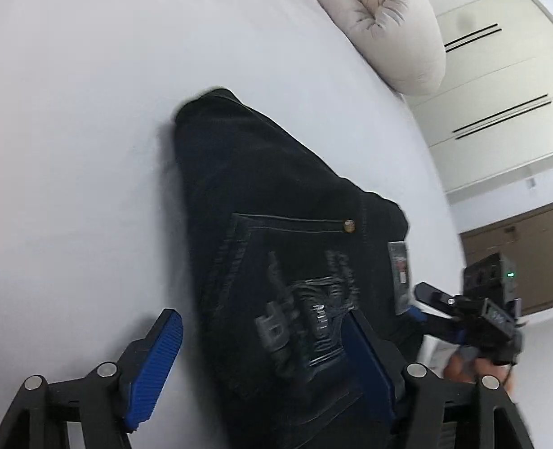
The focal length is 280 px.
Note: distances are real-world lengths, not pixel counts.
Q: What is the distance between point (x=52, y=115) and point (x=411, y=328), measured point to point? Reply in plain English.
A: The actual distance between point (x=52, y=115) and point (x=411, y=328) is close to 36.7 cm.
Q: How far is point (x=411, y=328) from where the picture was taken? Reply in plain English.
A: The distance from the camera to point (x=411, y=328) is 27.6 cm.
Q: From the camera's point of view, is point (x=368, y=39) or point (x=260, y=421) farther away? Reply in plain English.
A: As for point (x=260, y=421) and point (x=368, y=39), the farther away is point (x=368, y=39).
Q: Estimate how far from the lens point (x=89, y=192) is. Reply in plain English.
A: From where the picture was taken, point (x=89, y=192) is about 11.0 cm away.
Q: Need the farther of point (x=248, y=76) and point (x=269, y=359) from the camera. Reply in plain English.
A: As for point (x=248, y=76) and point (x=269, y=359), the farther away is point (x=248, y=76).
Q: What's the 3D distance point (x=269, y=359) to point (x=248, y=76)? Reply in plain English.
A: The straight-line distance between point (x=269, y=359) and point (x=248, y=76) is 24.1 cm.
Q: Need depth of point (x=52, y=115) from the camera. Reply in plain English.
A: The distance between the lens and point (x=52, y=115) is 10.1 cm.
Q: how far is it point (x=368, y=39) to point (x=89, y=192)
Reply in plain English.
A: The segment joining point (x=368, y=39) and point (x=89, y=192) has a length of 98.7 cm.
